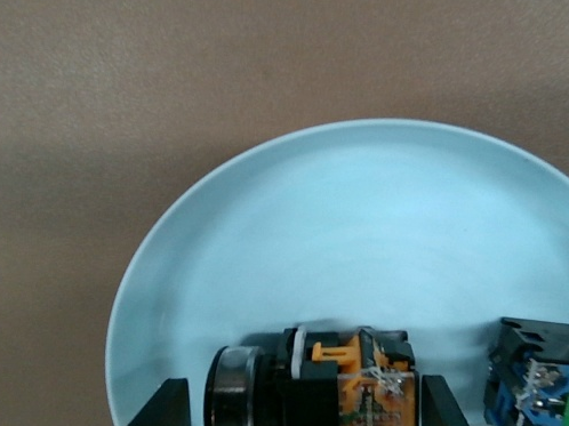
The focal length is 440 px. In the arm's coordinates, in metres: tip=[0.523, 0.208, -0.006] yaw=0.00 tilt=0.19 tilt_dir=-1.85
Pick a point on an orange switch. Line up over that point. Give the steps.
Orange switch: pixel (347, 406)
Where the gripper would land: (307, 390)
Gap right in the image: about 0.016 m
Gap up in the image: about 0.015 m, after correcting for the viewing angle (in raw pixels, the point is below the landing spot)
Image right, in the arm's axes = (cos(yaw), sin(yaw)) = (cos(0.00), sin(0.00)) = (1.000, 0.000)
Image up, in the arm's axes = (-sin(yaw), cos(yaw)) = (0.000, 1.000)
Move = gap right * image right + gap up * image up = 0.016 * (1.000, 0.000) + 0.015 * (0.000, 1.000) = (0.016, 0.015) m
Target = tip + move = (0.523, 0.208) + (0.016, 0.015) = (0.539, 0.223) m
Length of the move = sqrt(0.016^2 + 0.015^2) = 0.022 m
Already lined up (within 0.02 m)? 0.022 >= 0.02, so no
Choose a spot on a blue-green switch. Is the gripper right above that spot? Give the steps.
Blue-green switch: pixel (566, 390)
Where the gripper would land: (307, 390)
Gap right in the image: about 0.081 m
Gap up in the image: about 0.019 m
Image right, in the arm's axes = (cos(yaw), sin(yaw)) = (cos(0.00), sin(0.00)) = (1.000, 0.000)
Image up, in the arm's axes = (-sin(yaw), cos(yaw)) = (0.000, 1.000)
Move = gap right * image right + gap up * image up = 0.081 * (1.000, 0.000) + 0.019 * (0.000, 1.000) = (0.081, 0.019) m
Target = tip + move = (0.523, 0.208) + (0.081, 0.019) = (0.604, 0.227) m
Length of the move = sqrt(0.081^2 + 0.019^2) = 0.083 m
Lined up (within 0.02 m)? 0.083 >= 0.02, so no
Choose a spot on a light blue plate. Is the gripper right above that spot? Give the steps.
Light blue plate: pixel (367, 219)
Where the gripper would land: (307, 390)
Gap right in the image: about 0.022 m
Gap up in the image: about 0.066 m
Image right, in the arm's axes = (cos(yaw), sin(yaw)) = (cos(0.00), sin(0.00)) = (1.000, 0.000)
Image up, in the arm's axes = (-sin(yaw), cos(yaw)) = (0.000, 1.000)
Move = gap right * image right + gap up * image up = 0.022 * (1.000, 0.000) + 0.066 * (0.000, 1.000) = (0.022, 0.066) m
Target = tip + move = (0.523, 0.208) + (0.022, 0.066) = (0.545, 0.274) m
Length of the move = sqrt(0.022^2 + 0.066^2) = 0.070 m
Lined up (within 0.02 m)? 0.070 >= 0.02, so no
